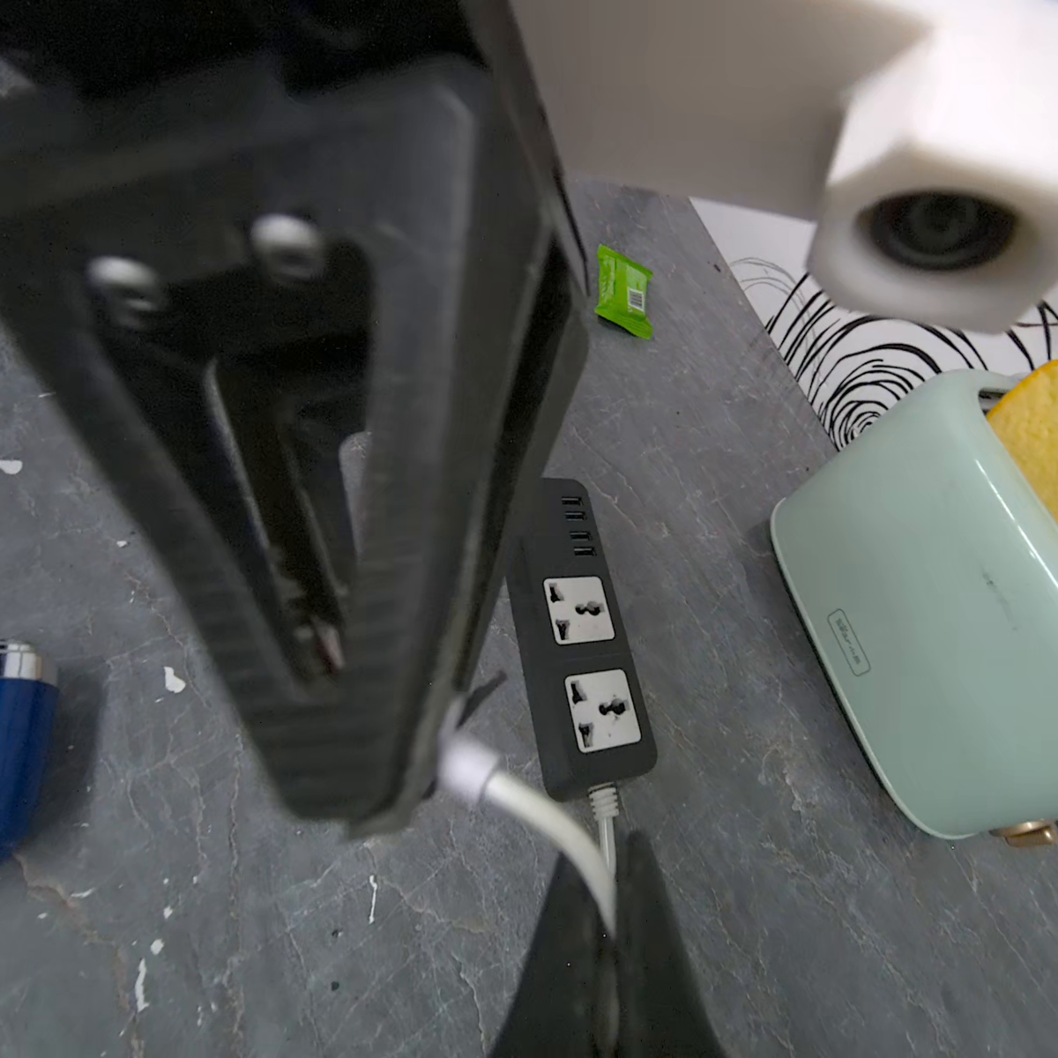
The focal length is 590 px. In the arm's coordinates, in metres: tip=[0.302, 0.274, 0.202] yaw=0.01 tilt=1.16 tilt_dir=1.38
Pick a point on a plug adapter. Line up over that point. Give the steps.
Plug adapter: at (569, 629)
Going straight down, the gripper lands at: (404, 948)
Error right in the image: about 0.050 m
Error up in the image: about 0.126 m
Image right, in the arm's axes = (cos(yaw), sin(yaw)) = (cos(0.01), sin(0.01)) = (1.000, 0.010)
Image up, in the arm's axes = (-sin(yaw), cos(yaw)) = (-0.010, 1.000)
Move = error right * image right + error up * image up = 0.050 * (1.000, 0.010) + 0.126 * (-0.010, 1.000) = (0.049, 0.127) m
Goal = tip + move = (0.302, 0.274) + (0.049, 0.127) = (0.351, 0.401) m
Length of the move = sqrt(0.049^2 + 0.127^2) = 0.136 m
Lined up before the move (within 0.02 m)? 0.136 >= 0.02, so no
